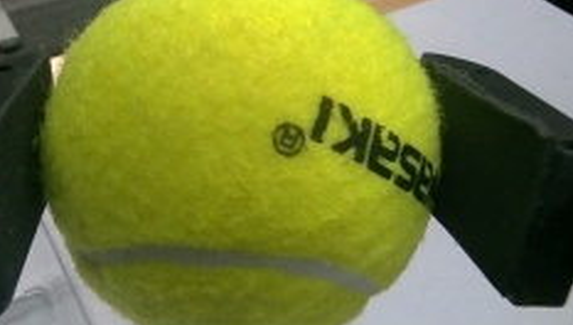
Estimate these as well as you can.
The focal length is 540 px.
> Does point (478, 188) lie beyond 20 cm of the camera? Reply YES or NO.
NO
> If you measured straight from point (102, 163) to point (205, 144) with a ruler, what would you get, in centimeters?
1.7 cm
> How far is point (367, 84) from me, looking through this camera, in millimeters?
86 mm
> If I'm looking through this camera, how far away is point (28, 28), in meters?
1.542 m
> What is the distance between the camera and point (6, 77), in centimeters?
9.0 cm
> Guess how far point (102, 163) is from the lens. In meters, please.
0.080 m
